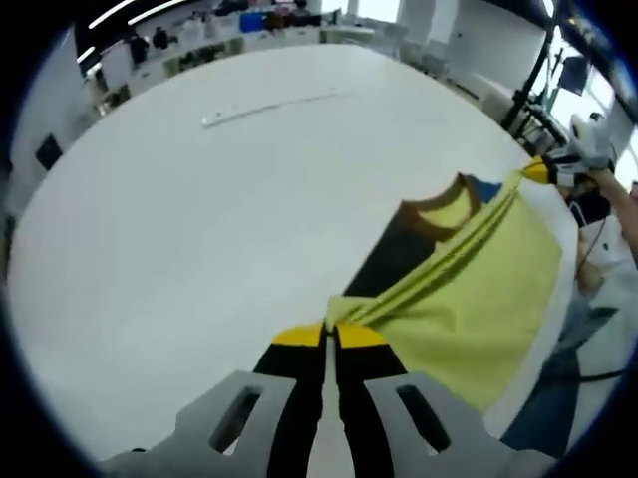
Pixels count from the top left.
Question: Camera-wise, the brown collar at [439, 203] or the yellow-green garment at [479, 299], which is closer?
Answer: I'd say the yellow-green garment.

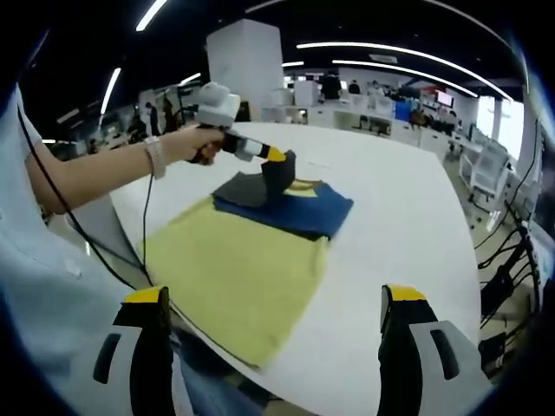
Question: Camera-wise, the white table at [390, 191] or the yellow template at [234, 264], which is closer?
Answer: I'd say the yellow template.

